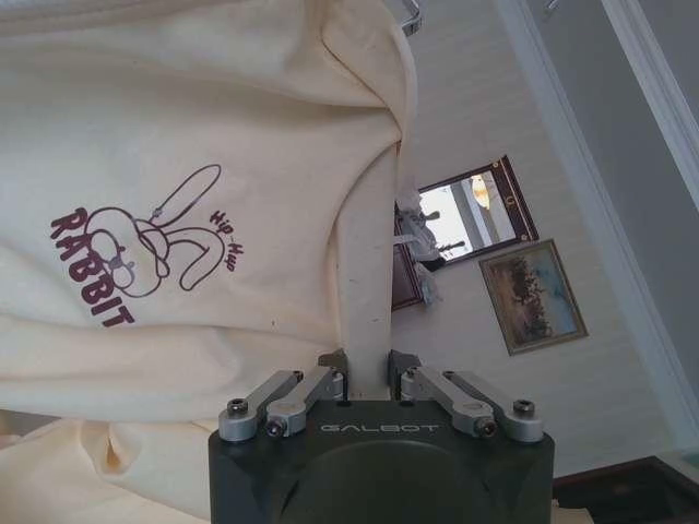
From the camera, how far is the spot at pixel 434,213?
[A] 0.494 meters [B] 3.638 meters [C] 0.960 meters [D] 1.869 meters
[B]

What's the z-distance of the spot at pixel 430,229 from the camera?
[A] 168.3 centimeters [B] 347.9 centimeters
[B]

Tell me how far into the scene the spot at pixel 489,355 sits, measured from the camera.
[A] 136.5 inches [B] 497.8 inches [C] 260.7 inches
[A]

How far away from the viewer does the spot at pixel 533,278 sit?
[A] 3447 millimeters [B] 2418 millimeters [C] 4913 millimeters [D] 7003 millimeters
[A]

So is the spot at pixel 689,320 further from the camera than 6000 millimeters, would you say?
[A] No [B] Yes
[A]

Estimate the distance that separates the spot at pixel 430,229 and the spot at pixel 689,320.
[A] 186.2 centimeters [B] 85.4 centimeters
[A]

